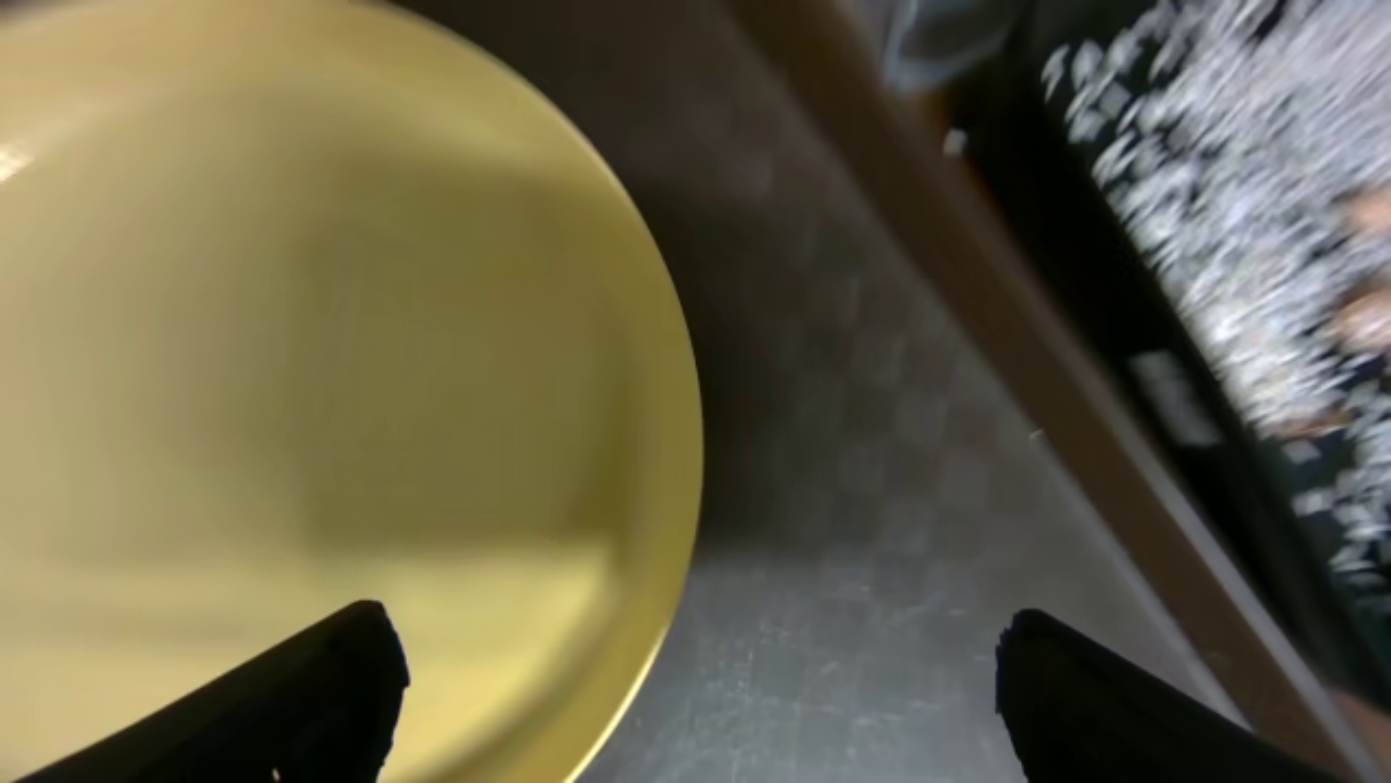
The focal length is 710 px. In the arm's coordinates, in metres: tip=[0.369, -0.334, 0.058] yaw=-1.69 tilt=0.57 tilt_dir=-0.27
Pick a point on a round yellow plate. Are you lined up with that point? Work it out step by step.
Round yellow plate: pixel (351, 401)
Going straight down, the gripper lands at: (672, 582)
Gap right in the image ≈ -0.072 m
Gap up in the image ≈ 0.038 m
Image right, in the arm's axes = (cos(yaw), sin(yaw)) = (cos(-1.69), sin(-1.69)) = (-0.119, -0.993)
Image up, in the arm's axes = (-sin(yaw), cos(yaw)) = (0.993, -0.119)
Move = gap right · image right + gap up · image up = -0.072 · (-0.119, -0.993) + 0.038 · (0.993, -0.119) = (0.046, 0.067) m
Target = tip + move = (0.369, -0.334) + (0.046, 0.067) = (0.415, -0.267) m
Length of the move = √(0.046² + 0.067²) = 0.081 m
Lined up (within 0.02 m)? 0.081 ≥ 0.02, so no
